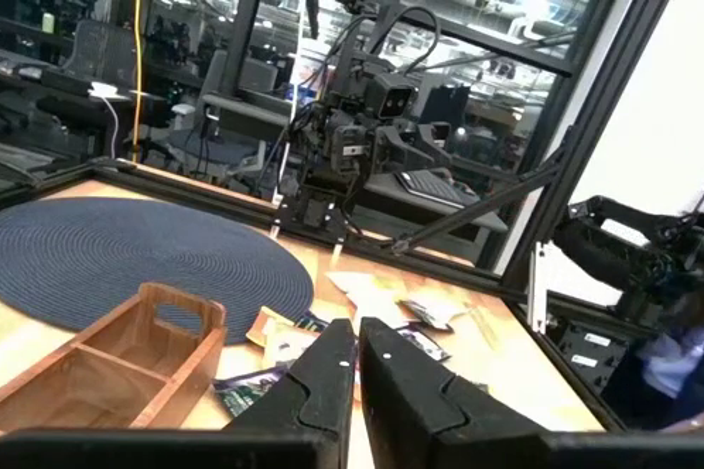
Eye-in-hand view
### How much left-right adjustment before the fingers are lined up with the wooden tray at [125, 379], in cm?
Estimate: 13.1 centimetres left.

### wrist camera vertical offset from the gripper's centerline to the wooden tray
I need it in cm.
Shift 11.3 centimetres down to line up.

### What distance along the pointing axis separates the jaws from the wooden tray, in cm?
The wooden tray is 14.7 centimetres ahead.

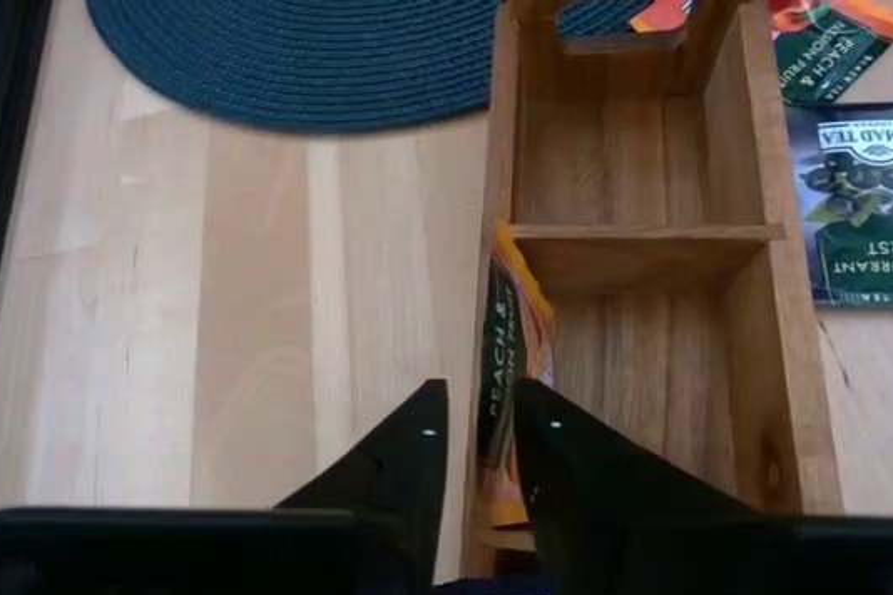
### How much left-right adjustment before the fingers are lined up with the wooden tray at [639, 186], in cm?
Estimate: 6.1 centimetres right.

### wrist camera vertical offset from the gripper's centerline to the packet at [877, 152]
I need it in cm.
Shift 4.3 centimetres up to line up.

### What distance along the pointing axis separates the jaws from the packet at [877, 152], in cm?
The packet at [877, 152] is 8.9 centimetres ahead.

